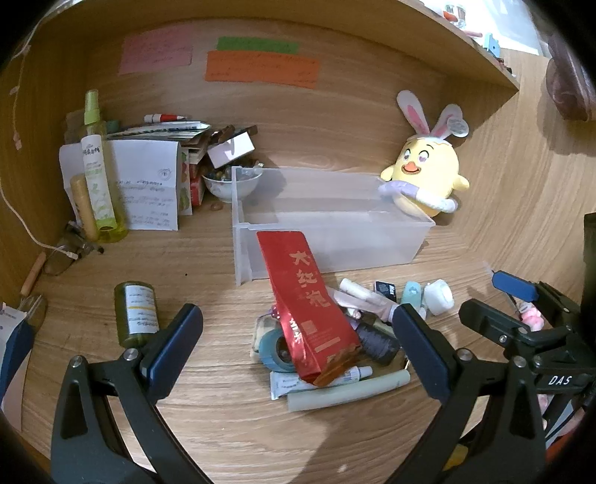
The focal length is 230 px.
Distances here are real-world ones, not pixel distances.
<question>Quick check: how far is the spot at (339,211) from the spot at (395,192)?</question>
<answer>Roughly 4.7 in in a straight line.</answer>
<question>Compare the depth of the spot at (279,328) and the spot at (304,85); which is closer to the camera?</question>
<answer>Closer: the spot at (279,328)</answer>
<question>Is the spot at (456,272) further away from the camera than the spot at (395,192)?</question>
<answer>No</answer>
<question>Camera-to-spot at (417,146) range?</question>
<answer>Looks like 15.2 in.</answer>
